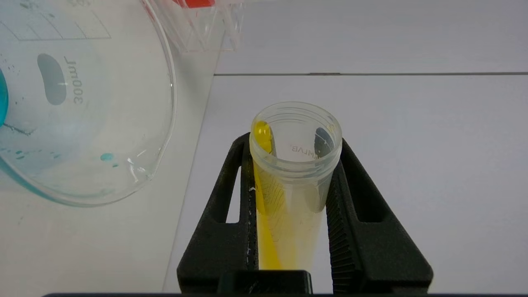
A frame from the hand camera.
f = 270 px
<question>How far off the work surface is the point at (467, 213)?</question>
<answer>Its height is 13 inches.</answer>
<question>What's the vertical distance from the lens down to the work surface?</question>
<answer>The camera is at 7 inches.</answer>
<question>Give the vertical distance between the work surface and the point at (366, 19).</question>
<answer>Its height is 9 inches.</answer>
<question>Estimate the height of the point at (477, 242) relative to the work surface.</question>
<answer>Its height is 13 inches.</answer>
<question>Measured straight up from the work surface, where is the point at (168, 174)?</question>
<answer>Its height is 0 inches.</answer>
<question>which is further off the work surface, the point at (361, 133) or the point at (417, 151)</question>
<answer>It's the point at (417, 151).</answer>
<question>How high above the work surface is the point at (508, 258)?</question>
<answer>It's 14 inches up.</answer>
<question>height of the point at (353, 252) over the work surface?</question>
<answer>Its height is 7 inches.</answer>
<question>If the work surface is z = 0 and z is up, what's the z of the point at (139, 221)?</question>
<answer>It's 0 inches up.</answer>
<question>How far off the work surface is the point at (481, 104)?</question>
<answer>It's 14 inches up.</answer>
